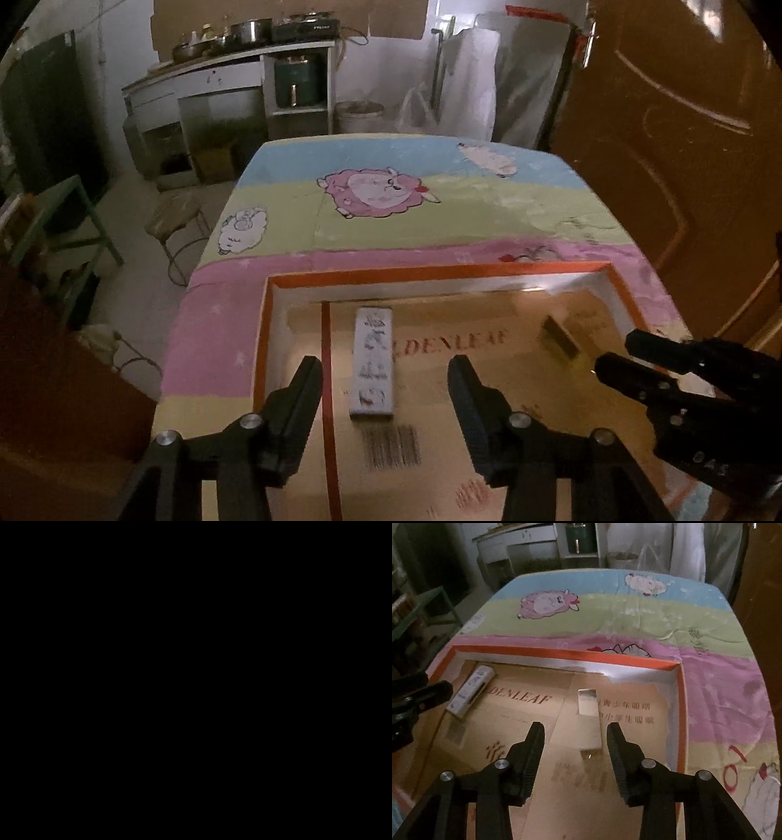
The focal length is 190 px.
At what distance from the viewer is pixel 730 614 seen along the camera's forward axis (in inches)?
10.88

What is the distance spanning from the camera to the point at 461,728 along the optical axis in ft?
0.592

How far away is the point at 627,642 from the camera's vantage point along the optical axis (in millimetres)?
240

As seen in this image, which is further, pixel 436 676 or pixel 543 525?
pixel 543 525

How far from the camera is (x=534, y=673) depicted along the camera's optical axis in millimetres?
220

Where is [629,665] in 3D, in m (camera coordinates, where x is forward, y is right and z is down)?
(0.187, 0.043, -0.016)

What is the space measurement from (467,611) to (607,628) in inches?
85.24

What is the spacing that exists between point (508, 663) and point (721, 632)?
0.323 metres

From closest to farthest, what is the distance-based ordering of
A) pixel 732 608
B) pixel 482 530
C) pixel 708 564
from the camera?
pixel 732 608
pixel 708 564
pixel 482 530

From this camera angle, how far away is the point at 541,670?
0.730ft

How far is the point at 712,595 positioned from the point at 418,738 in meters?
0.583

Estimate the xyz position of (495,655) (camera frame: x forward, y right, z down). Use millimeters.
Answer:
(227, -119, -33)

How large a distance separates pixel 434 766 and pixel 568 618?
28.3 cm

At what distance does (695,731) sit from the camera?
162 millimetres

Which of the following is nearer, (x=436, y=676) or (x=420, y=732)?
(x=420, y=732)

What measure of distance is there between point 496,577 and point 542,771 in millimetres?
2113

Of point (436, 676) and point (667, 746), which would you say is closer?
point (667, 746)

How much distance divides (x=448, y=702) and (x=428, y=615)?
246.4 centimetres

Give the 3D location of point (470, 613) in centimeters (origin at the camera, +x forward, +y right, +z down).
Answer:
(170.0, -125.3, -73.5)

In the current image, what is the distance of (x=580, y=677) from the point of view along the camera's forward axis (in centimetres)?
20.8

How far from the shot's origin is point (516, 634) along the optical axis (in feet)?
0.917

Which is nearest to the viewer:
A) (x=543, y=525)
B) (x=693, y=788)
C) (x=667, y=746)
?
(x=693, y=788)

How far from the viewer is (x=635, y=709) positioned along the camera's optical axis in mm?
178
